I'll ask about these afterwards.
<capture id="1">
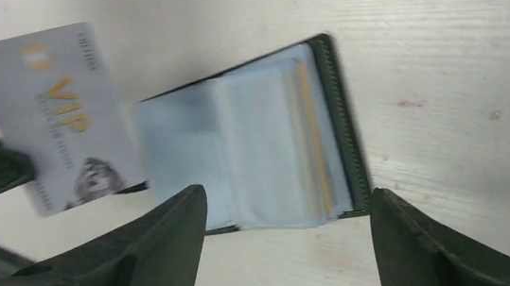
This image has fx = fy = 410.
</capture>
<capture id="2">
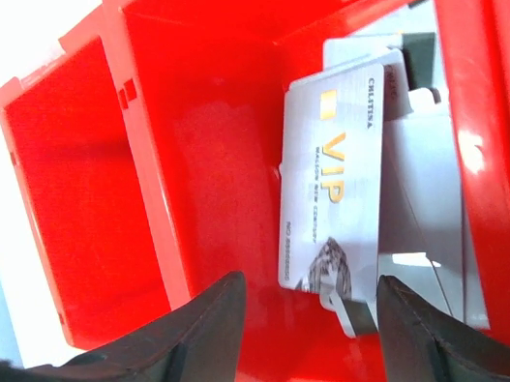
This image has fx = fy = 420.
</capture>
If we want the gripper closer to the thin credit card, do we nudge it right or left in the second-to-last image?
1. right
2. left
2.

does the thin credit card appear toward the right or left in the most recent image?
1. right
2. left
1.

